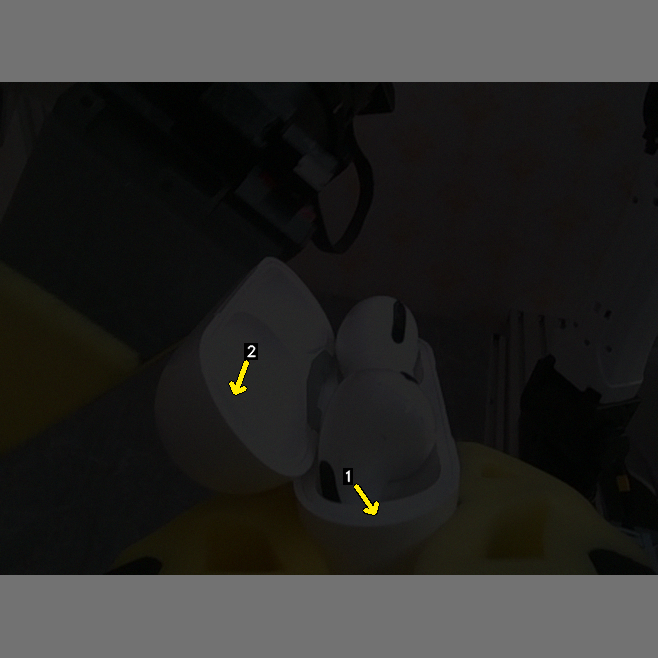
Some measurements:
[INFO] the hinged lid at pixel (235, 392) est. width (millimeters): 23
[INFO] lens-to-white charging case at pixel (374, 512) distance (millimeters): 71
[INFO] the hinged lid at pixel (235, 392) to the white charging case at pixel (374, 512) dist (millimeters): 23
